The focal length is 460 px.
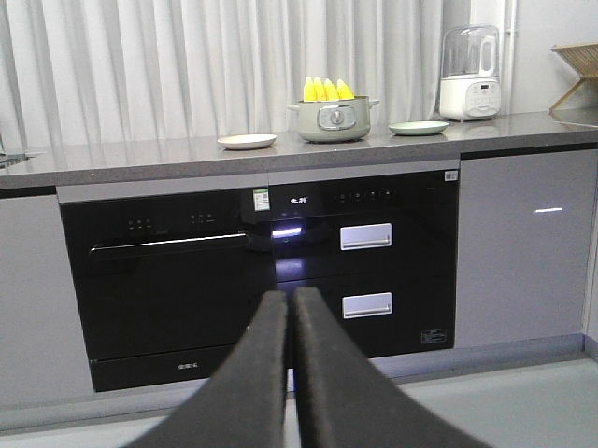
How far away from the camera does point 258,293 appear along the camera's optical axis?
1453 mm

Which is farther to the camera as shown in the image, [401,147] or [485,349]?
[485,349]

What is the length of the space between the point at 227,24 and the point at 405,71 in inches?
29.54

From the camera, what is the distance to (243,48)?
186.8 centimetres

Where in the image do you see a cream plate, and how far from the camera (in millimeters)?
(248, 141), 1474 millimeters

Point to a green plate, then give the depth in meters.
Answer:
(417, 129), 1.502 meters

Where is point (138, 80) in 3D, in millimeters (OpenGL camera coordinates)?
(-589, 491, -1850)

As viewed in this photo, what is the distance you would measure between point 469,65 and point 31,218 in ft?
5.392

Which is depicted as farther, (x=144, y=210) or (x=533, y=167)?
(x=533, y=167)

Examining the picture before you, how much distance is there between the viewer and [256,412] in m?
0.067

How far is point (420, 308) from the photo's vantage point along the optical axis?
60.79 inches

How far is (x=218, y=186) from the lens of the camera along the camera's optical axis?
1349mm

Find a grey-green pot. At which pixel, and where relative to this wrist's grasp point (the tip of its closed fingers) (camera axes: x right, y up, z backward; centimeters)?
(332,119), offset (13.4, 29.5, -131.3)

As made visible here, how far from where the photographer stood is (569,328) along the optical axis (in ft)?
5.365

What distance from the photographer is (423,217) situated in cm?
145.7

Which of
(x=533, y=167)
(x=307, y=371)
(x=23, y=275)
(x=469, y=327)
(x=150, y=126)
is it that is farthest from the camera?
(x=150, y=126)

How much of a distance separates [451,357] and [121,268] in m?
1.132

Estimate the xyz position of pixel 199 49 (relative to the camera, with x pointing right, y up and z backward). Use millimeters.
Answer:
(-348, 613, -1837)

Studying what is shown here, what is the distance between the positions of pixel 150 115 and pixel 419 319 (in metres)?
1.282

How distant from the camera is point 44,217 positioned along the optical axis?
1.303 m
